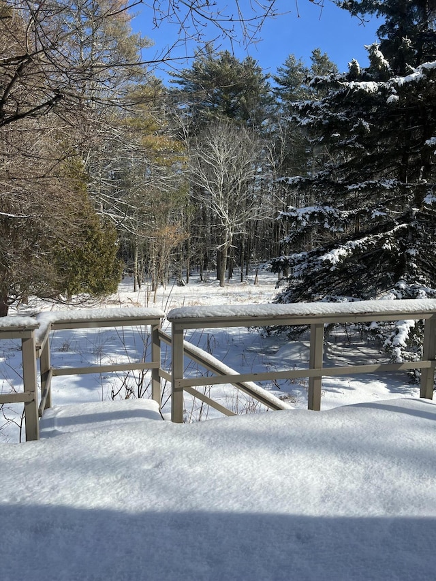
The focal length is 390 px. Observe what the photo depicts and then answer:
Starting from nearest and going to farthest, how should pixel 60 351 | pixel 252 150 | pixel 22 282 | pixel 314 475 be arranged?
pixel 314 475, pixel 60 351, pixel 22 282, pixel 252 150

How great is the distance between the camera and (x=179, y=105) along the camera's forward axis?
4.42m

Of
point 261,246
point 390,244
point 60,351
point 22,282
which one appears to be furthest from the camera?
point 261,246

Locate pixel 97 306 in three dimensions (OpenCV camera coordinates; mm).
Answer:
(-3615, 468, 11805)

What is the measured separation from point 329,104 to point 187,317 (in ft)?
21.8

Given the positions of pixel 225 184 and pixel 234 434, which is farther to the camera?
pixel 225 184

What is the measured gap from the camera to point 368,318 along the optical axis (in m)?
2.96

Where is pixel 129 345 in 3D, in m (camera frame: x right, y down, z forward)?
(-2.05, 1.28, 9.16)

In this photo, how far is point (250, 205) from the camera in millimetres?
27609

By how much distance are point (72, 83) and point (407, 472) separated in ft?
11.9

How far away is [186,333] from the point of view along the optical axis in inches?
394

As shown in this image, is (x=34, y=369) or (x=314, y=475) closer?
(x=314, y=475)

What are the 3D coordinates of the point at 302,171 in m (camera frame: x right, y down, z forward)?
(5.53, -7.77, 25.73)

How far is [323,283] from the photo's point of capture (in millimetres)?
8094

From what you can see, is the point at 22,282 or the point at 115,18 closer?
the point at 115,18

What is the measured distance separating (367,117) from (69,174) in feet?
21.4

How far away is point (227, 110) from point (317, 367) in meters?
28.7

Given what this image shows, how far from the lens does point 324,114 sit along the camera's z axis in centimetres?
745

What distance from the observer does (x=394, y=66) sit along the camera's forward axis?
26.9 ft

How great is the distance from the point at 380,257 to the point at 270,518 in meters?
6.71

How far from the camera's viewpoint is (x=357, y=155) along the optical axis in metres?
8.20

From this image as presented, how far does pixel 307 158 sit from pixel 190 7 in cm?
2373

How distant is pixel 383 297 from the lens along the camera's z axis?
686cm
